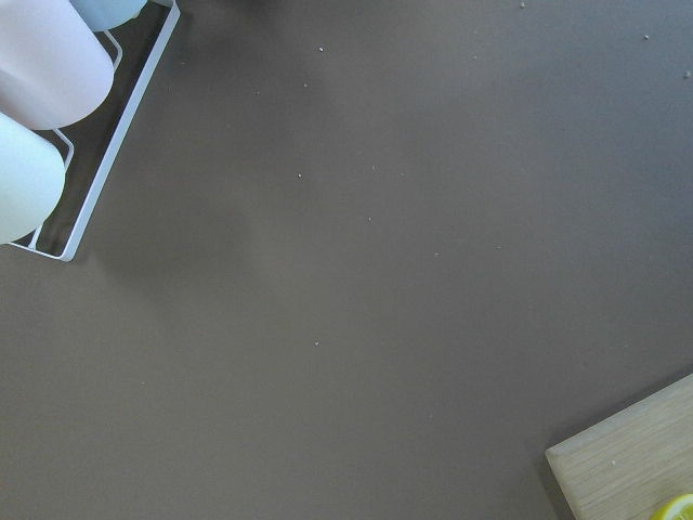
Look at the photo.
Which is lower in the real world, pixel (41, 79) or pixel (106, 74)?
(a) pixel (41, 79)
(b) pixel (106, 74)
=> (b)
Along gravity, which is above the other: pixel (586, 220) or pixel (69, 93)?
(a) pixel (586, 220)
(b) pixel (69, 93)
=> (b)
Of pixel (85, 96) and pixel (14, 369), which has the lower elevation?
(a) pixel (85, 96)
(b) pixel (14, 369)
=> (b)
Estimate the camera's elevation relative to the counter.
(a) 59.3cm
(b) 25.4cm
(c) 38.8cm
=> (c)
